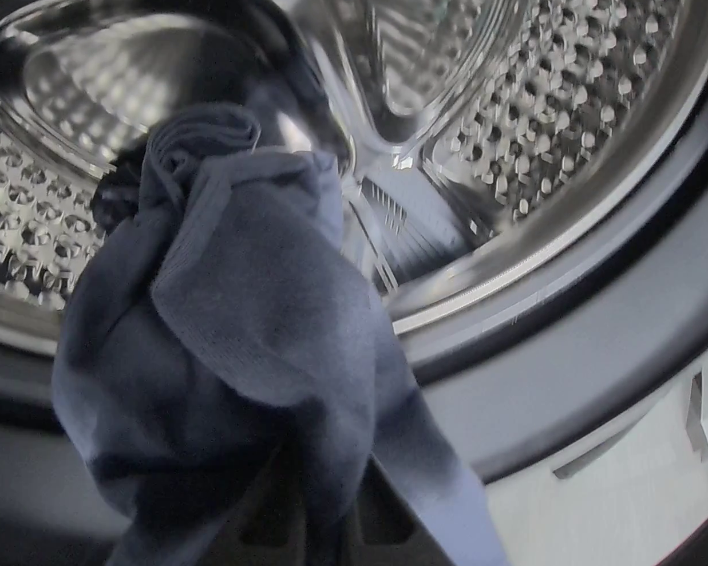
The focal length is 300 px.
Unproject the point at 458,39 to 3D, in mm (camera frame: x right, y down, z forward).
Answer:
(115, -248, 246)

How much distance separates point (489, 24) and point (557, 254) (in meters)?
0.272

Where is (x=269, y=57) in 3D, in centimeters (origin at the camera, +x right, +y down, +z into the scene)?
(-6.6, -19.1, 20.5)

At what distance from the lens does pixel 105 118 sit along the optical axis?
0.655 ft

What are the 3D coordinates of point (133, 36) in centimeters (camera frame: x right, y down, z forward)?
(-16.8, -19.7, 15.0)

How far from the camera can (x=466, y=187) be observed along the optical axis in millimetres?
287

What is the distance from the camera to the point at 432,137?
1.027ft

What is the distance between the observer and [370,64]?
9.41 inches

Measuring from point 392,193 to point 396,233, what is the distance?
0.040m

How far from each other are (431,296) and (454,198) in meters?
0.177

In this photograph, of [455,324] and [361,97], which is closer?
[455,324]

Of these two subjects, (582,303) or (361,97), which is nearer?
(582,303)

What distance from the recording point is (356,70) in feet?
0.784

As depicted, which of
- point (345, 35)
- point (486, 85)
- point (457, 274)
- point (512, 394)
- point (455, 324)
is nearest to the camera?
point (512, 394)

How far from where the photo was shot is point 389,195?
28.1 cm

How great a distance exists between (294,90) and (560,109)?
0.787 feet

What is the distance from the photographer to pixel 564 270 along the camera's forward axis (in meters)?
0.124

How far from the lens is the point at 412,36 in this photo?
0.234 meters

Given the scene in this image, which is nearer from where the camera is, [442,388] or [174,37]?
[442,388]

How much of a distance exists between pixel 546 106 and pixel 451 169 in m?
0.114

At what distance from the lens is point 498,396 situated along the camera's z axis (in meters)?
0.115

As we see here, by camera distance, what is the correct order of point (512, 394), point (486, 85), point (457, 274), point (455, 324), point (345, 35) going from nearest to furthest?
point (512, 394) → point (455, 324) → point (457, 274) → point (345, 35) → point (486, 85)

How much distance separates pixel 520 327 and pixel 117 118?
357 millimetres
